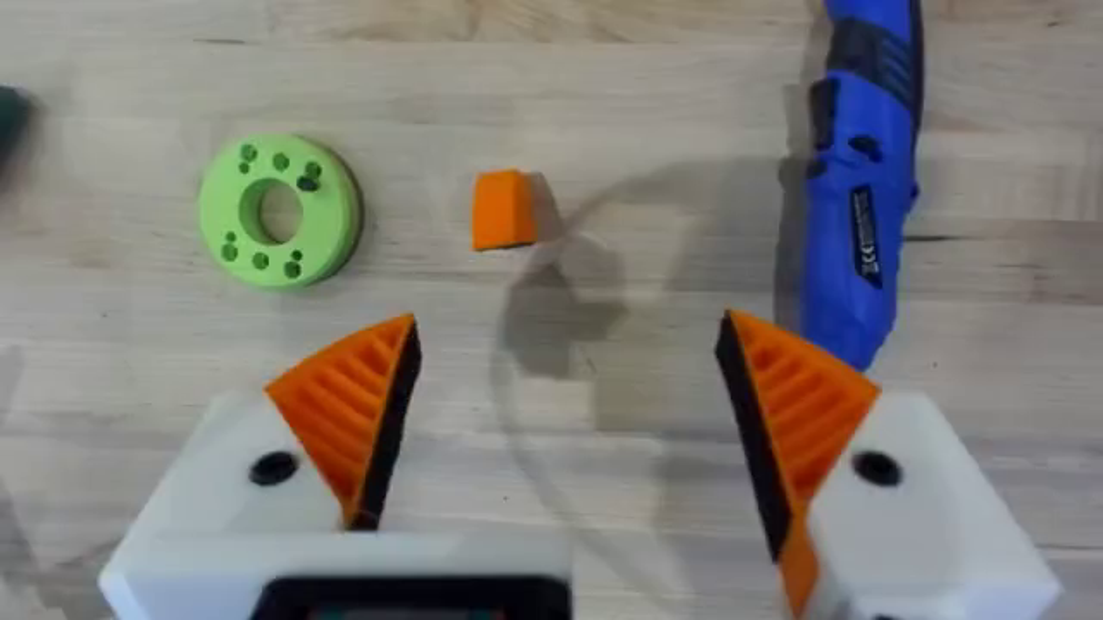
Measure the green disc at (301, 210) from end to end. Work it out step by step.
Real size ≈ 9.1 cm
Endpoints: (200, 210), (359, 210)
Size in pixels = 359 - 200 = 159 px
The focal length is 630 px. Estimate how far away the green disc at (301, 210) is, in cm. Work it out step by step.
Distance = focal length · real size / size in pixels = 630 · 9.1 / 159 = 36.1 cm
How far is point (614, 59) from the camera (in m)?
0.35
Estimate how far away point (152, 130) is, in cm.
37.9
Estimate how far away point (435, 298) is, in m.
0.38
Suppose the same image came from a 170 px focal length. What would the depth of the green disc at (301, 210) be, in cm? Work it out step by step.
Distance = focal length · real size / size in pixels = 170 · 9.1 / 159 = 9.7 cm
